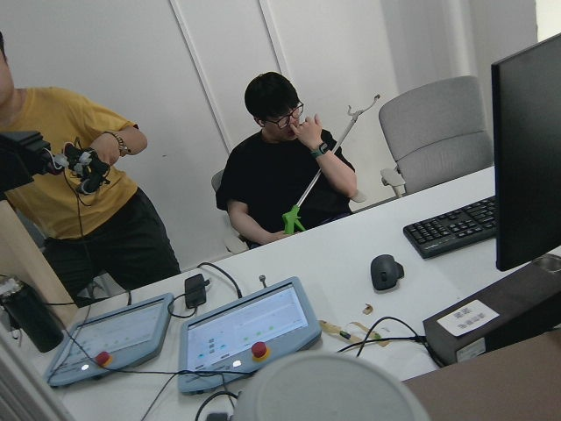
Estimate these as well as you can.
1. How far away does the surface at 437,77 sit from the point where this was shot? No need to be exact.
The camera is 229 cm from the surface at 437,77.
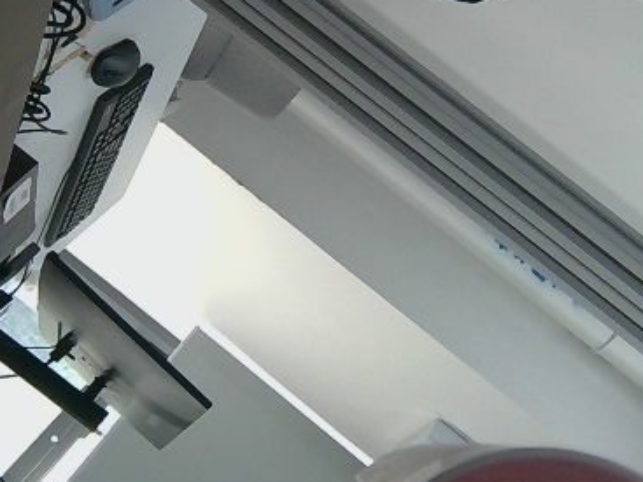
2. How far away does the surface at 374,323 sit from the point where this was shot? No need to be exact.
The camera is 262 cm from the surface at 374,323.
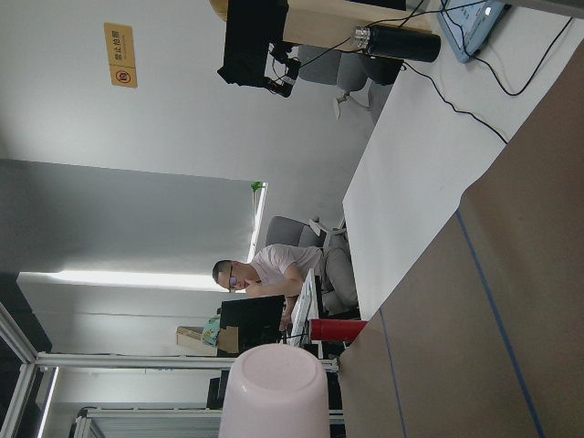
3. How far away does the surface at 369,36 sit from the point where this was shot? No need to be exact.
The camera is 106 cm from the surface at 369,36.
